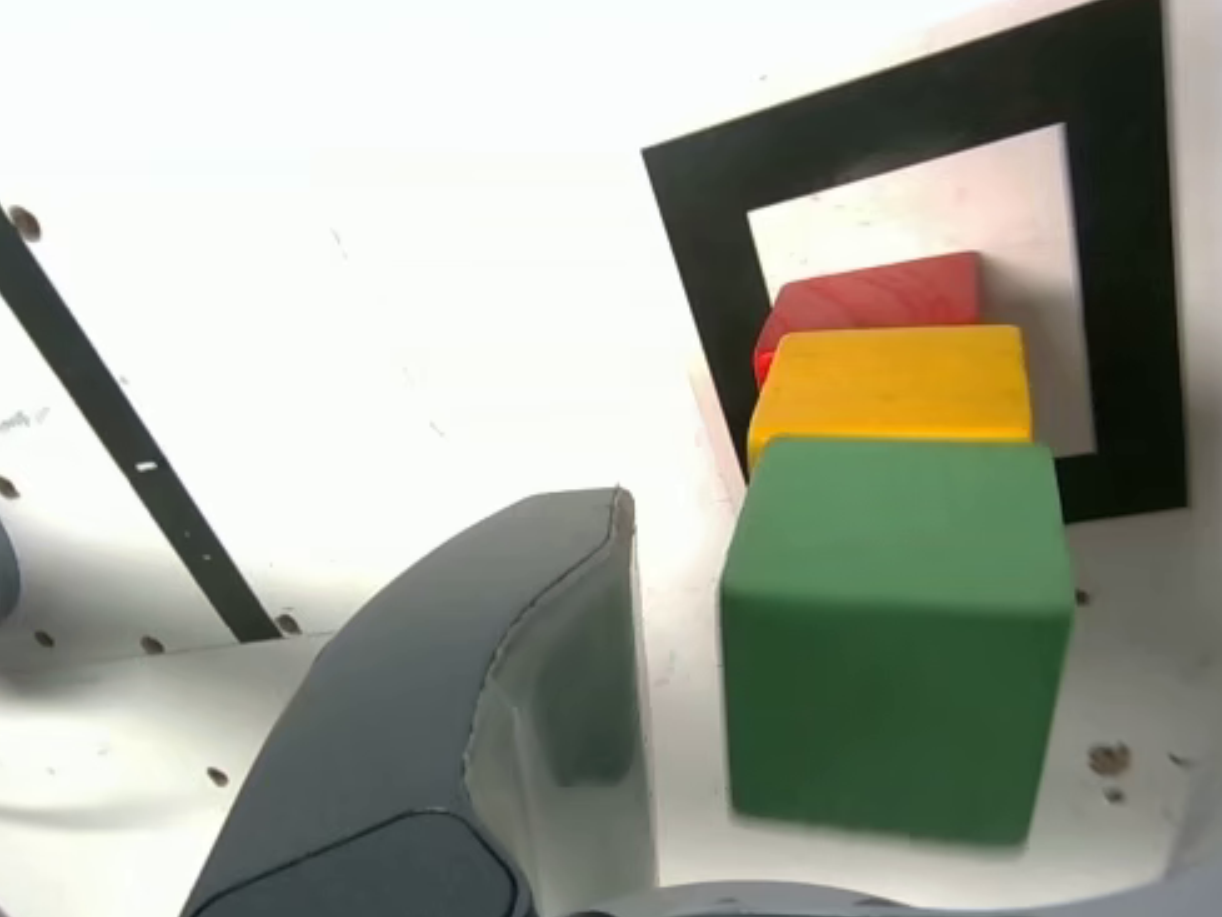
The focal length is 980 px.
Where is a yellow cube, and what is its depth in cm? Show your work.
Pixel: (948, 381)
Edges: (760, 400), (1027, 376)
Apparent span = √((1027 - 760)² + (400 - 376)²) = 268 px
True span ≈ 4.0 cm
Depth = focal length × true span / apparent span = 980 × 4.0 / 268 = 14.6 cm
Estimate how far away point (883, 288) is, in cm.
19.5
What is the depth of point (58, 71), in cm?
22.8
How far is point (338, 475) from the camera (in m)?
0.278
